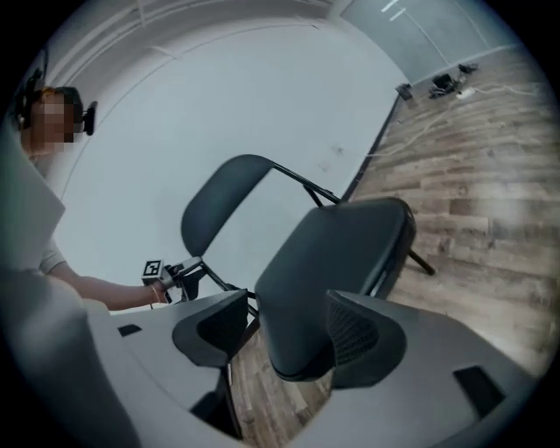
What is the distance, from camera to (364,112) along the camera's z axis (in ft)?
3.326

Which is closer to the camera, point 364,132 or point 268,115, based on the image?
point 268,115

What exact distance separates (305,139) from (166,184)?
3.146 ft

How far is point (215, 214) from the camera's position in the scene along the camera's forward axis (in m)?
0.442

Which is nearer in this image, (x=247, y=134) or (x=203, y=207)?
(x=203, y=207)

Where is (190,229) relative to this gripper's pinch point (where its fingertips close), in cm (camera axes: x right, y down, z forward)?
(-33.0, -3.2, 32.7)

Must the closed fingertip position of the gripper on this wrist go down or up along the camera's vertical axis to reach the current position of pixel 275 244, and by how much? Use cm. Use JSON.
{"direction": "down", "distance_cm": 8.3}

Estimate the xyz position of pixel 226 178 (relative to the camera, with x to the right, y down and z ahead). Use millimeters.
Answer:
(-205, -172, 456)

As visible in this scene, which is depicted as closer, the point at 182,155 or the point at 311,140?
the point at 182,155

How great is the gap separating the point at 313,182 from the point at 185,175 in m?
0.834

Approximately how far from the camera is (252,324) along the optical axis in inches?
35.31

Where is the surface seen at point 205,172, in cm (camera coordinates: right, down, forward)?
(-44.6, -30.1, 68.5)

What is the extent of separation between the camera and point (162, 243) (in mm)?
634

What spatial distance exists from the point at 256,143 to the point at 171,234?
0.769m

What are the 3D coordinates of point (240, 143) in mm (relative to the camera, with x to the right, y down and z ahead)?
(-255, -504, 727)

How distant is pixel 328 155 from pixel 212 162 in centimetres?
82.4

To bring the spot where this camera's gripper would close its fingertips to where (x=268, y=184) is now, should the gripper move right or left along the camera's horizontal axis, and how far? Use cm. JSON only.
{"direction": "left", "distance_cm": 7.5}

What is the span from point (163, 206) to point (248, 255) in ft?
1.983

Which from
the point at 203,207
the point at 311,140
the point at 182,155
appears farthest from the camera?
the point at 311,140

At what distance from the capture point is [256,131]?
29.46 inches

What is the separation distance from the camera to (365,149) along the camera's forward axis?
3.415 ft

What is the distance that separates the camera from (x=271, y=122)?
768mm

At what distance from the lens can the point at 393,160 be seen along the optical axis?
2.665 feet

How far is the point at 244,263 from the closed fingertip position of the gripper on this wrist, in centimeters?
77.4

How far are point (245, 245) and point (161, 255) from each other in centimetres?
54.2

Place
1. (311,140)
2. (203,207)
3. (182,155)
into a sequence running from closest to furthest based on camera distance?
(203,207)
(182,155)
(311,140)

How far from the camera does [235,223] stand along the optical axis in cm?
77.1
